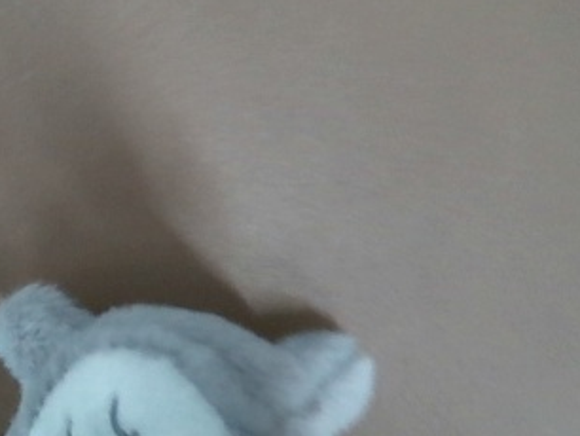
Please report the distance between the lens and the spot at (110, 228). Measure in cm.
19.4
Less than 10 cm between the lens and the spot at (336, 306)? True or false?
false
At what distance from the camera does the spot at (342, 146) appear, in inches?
8.2
